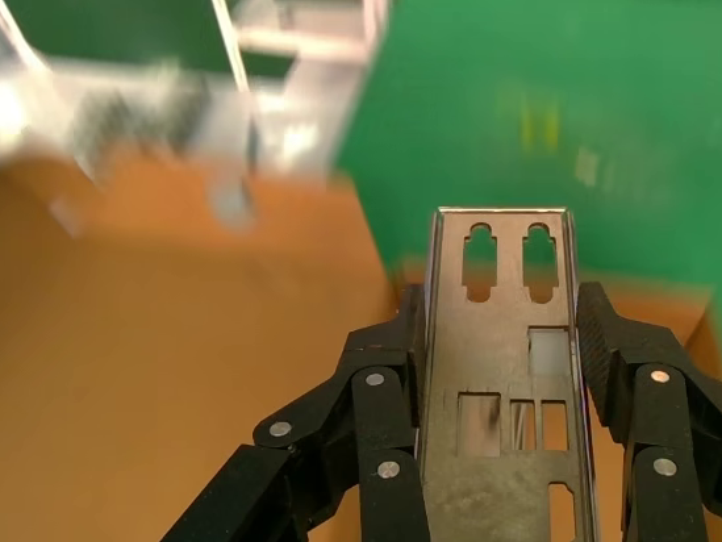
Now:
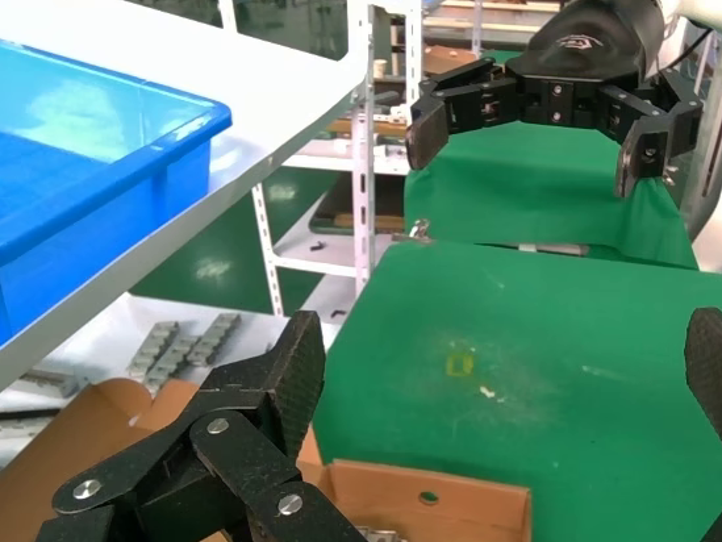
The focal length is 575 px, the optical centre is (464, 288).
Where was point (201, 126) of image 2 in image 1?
out of view
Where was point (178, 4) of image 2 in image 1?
out of view
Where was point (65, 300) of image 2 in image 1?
out of view
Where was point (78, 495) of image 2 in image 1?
on the gripper
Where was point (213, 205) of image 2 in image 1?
out of view
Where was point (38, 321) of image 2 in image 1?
out of view
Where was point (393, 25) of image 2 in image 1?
out of view
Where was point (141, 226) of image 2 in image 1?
out of view
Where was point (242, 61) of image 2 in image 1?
out of view
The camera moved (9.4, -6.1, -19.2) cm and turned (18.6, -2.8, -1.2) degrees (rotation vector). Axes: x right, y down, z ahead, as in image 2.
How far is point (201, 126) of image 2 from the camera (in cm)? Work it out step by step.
In image 1: out of view, so can't triangulate
Depth by eye ≈ 37.0 cm
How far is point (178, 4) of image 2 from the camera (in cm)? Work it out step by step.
In image 1: out of view, so can't triangulate
Depth by eye ≈ 417.2 cm
